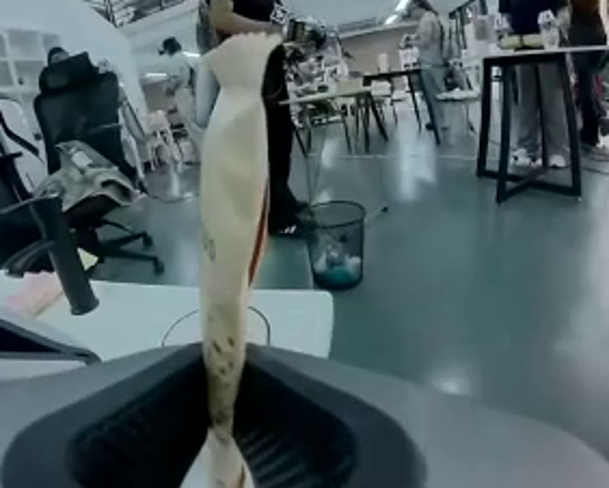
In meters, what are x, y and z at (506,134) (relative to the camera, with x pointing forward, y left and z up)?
(1.514, -1.029, 0.501)

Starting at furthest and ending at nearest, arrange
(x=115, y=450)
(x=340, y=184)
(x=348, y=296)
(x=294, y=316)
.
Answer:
(x=340, y=184), (x=348, y=296), (x=294, y=316), (x=115, y=450)

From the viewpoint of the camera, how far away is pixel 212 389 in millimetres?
101

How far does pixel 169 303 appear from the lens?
415 millimetres

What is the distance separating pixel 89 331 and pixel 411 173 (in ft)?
7.346

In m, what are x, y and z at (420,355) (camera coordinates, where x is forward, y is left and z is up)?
(0.931, -0.329, -0.315)

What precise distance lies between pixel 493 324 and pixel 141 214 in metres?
2.308

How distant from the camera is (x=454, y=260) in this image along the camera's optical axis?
4.270ft

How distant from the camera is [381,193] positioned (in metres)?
2.032

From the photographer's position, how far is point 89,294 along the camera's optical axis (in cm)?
40.7

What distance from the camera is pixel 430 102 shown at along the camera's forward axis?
2889 millimetres

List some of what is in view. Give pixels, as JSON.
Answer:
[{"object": "sleeve", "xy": [229, 182]}]

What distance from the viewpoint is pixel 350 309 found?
3.744ft

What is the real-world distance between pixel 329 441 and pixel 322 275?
1.163 metres

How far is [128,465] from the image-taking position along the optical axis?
0.073 meters

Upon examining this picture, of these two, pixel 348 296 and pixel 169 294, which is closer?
pixel 169 294

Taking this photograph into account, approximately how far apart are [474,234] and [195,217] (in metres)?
1.653

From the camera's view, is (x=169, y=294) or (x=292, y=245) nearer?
(x=169, y=294)
